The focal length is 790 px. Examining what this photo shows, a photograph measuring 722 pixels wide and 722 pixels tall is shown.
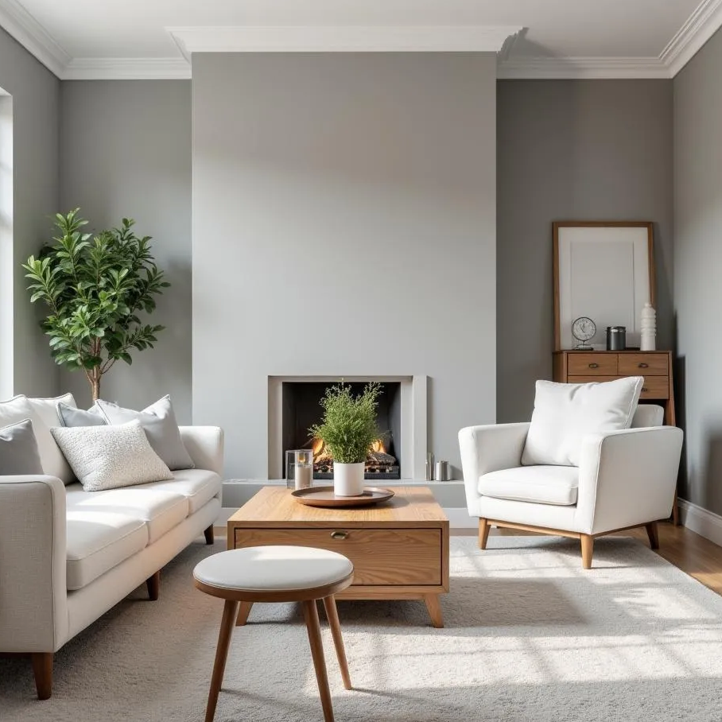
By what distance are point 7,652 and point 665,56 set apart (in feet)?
16.5

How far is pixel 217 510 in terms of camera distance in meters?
4.30

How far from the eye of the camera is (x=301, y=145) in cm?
490

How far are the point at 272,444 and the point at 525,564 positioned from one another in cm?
184

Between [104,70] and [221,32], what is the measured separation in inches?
38.6

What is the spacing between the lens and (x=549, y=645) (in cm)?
264

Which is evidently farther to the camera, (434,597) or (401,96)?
(401,96)

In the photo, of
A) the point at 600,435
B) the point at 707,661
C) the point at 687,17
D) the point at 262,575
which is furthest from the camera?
the point at 687,17

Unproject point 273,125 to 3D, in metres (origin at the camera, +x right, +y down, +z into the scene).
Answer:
(-0.55, -1.47, 4.90)

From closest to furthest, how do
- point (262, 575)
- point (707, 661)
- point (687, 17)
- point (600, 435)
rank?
point (262, 575) → point (707, 661) → point (600, 435) → point (687, 17)

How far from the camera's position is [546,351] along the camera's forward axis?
530cm

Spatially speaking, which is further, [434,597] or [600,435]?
[600,435]

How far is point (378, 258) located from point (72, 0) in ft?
7.43

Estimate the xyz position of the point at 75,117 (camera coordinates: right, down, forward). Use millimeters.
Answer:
(-1928, -1647, 5309)

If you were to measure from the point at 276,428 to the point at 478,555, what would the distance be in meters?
1.60

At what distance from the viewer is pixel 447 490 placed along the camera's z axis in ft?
15.9

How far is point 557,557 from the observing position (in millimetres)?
3958

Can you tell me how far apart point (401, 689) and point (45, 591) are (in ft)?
3.46

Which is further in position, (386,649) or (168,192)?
(168,192)

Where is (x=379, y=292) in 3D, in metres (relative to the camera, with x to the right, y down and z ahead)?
(0.12, -0.43, 4.90)

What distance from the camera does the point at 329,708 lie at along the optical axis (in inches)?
74.5

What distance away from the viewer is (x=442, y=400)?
490 cm

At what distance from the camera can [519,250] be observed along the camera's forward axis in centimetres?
532
